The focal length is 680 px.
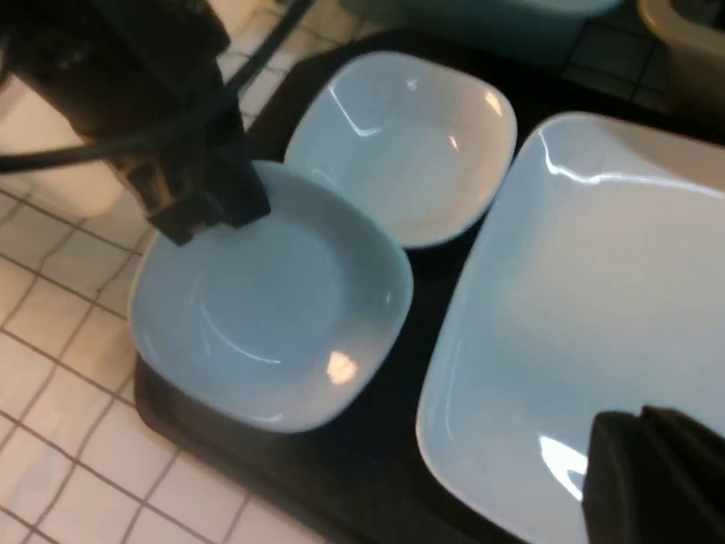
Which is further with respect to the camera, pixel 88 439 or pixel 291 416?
pixel 88 439

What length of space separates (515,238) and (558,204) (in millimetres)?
34

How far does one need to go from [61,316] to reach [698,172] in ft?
1.253

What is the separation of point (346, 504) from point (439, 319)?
10.9 centimetres

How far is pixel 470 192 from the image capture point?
40.3cm

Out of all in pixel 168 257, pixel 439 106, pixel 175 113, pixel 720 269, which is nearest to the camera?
pixel 175 113

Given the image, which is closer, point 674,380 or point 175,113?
point 175,113

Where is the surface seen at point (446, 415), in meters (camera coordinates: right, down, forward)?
(0.043, 0.074, 0.347)

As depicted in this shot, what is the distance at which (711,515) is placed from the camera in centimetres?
8.2

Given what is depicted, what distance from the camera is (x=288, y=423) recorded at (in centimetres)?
31.4

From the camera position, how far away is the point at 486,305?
37.5cm

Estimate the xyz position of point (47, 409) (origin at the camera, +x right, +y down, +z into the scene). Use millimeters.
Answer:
(-178, 78, 394)

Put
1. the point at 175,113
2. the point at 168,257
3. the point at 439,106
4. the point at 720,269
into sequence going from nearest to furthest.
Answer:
1. the point at 175,113
2. the point at 168,257
3. the point at 720,269
4. the point at 439,106

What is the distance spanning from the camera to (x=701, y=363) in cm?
34.6

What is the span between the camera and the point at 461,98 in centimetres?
42.0

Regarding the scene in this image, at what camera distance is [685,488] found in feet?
0.284

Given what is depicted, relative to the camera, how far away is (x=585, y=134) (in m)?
0.401

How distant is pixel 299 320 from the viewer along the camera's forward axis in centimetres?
32.6

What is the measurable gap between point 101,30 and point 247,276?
134 mm

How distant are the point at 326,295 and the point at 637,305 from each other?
6.69 inches

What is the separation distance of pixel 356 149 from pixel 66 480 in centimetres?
25.2

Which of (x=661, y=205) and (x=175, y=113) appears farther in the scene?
(x=661, y=205)

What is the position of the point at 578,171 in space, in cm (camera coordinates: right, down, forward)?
(12.8, -5.9, 40.1)
